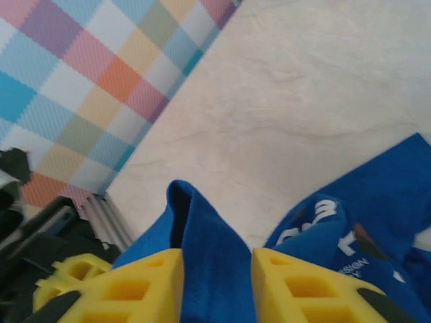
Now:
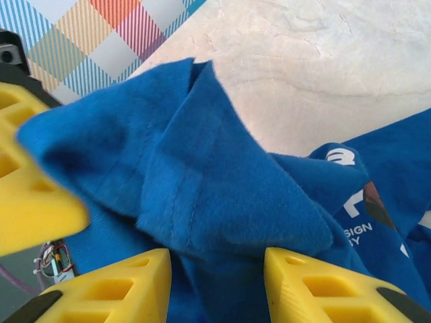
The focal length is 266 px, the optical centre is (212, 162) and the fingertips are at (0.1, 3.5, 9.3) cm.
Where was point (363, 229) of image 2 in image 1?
[359, 264]
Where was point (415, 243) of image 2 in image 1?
[412, 264]
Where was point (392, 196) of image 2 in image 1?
[385, 224]
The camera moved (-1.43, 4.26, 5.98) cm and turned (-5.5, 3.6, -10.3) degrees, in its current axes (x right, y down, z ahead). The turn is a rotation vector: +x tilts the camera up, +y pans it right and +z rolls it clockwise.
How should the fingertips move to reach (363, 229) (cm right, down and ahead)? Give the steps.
In image 1: (359, 264)
Lens distortion: small
Without the rotation = (359, 264) rotated by (5.5, -3.6, 10.3) degrees = (317, 255)
Parallax in x = 317 - 363 = -46 px
Pixels from centre = 317 - 212 = 105 px
Depth = (focal length × move right - pixels from centre × move ahead) / parallax = (266 × (-1.43) - 105 × 5.98) / (-46) = (-380.38 - 627.9) / (-46) = -1008.28 / (-46) = 21.9 cm
Right of the camera ≈ 12.6 cm
Down from the camera ≈ 5.7 cm
From the fingertips = (right, down, depth) - fingertips = (12.6, 5.7, 21.9) - (0.1, 3.5, 9.3) = (12.5, 2.2, 12.6) cm
Between the fingers? no
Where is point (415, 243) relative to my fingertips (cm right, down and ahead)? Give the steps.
In image 1: (412, 264)
Lens distortion: small
Without the rotation = (412, 264) rotated by (5.5, -3.6, 10.3) degrees = (363, 262)
Parallax in x = 363 - 415 = -52 px
Pixels from centre = 363 - 212 = 151 px
Depth = (focal length × move right - pixels from centre × move ahead) / parallax = (266 × (-1.43) - 151 × 5.98) / (-52) = (-380.38 - 902.98) / (-52) = -1283.36 / (-52) = 24.7 cm
Right of the camera ≈ 19.2 cm
Down from the camera ≈ 7.6 cm
From the fingertips = (right, down, depth) - fingertips = (19.2, 7.6, 24.7) - (0.1, 3.5, 9.3) = (19.1, 4.1, 15.4) cm
Between the fingers? no
